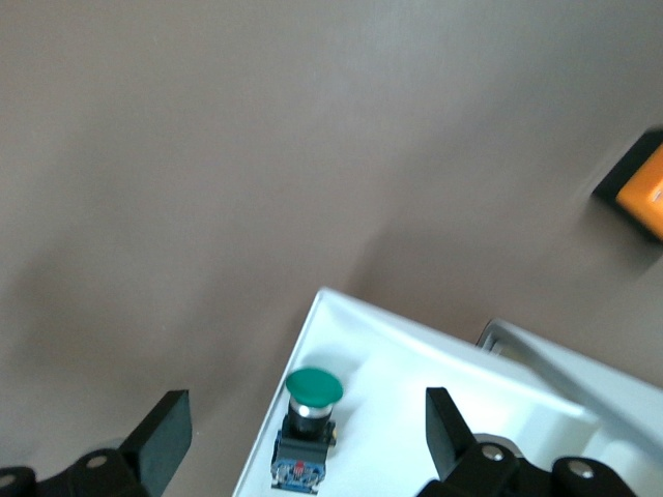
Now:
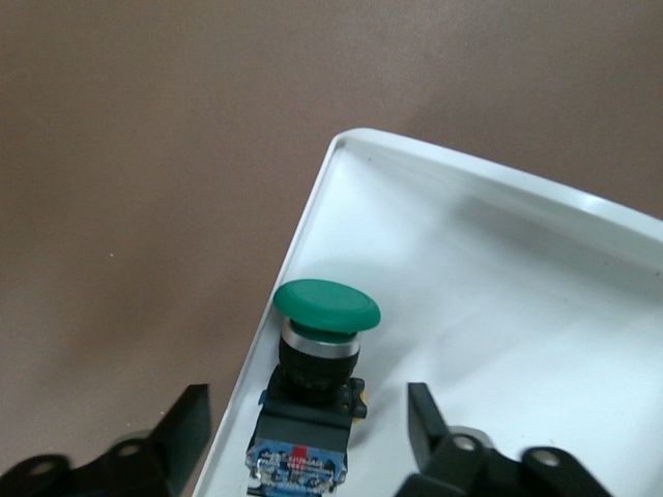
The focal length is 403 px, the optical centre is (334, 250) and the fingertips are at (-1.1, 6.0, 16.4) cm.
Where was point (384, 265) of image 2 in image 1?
[347, 357]
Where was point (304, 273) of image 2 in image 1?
[301, 364]
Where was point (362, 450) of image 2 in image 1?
[334, 462]
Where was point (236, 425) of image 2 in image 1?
[261, 450]
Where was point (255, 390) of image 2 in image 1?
[273, 432]
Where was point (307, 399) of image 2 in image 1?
[304, 436]
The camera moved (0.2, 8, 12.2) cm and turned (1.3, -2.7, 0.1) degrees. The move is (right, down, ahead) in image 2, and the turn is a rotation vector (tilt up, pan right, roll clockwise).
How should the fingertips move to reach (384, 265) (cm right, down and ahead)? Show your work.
In image 1: (347, 357)
Lens distortion: small
With the camera's turn undone = (347, 357) rotated by (-1.3, 2.7, -0.1) degrees = (366, 367)
Parallax in y = 367 − 265 = 102 px
Pixels from centre = 367 − 250 = 117 px
Depth = (focal length × move down − pixels from centre × move ahead) ÷ parallax = (403 × 8 − 117 × 12.2) ÷ 102 = (3224 − 1427.4) ÷ 102 = 1796.6 ÷ 102 = 17.6 cm
Right of the camera = (x − centre x) × depth ÷ focal length = (384 − 334) × 17.6 ÷ 403 = 2.2 cm
Down from the camera = (y − centre y) × depth ÷ focal length = (265 − 250) × 17.6 ÷ 403 = 0.7 cm
Offset = (right, down, depth) − fingertips = (2.2, 0.7, 17.6) − (-1.1, 6.0, 16.4) = (3.3, -5.3, 1.2) cm
Would closing now pinch that exact spot? no
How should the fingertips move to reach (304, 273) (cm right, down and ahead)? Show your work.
In image 1: (301, 364)
Lens distortion: small
With the camera's turn undone = (301, 364) rotated by (-1.3, 2.7, -0.1) degrees = (320, 374)
Parallax in y = 374 − 273 = 101 px
Pixels from centre = 374 − 250 = 124 px
Depth = (focal length × move down − pixels from centre × move ahead) ÷ parallax = (403 × 8 − 124 × 12.2) ÷ 101 = (3224 − 1512.8) ÷ 101 = 1711.2 ÷ 101 = 16.9 cm
Right of the camera = (x − centre x) × depth ÷ focal length = (304 − 334) × 16.9 ÷ 403 = -1.3 cm
Down from the camera = (y − centre y) × depth ÷ focal length = (273 − 250) × 16.9 ÷ 403 = 1.0 cm
Offset = (right, down, depth) − fingertips = (-1.3, 1.0, 16.9) − (-1.1, 6.0, 16.4) = (-0.2, -5.0, 0.5) cm
Would closing now pinch that exact spot? no
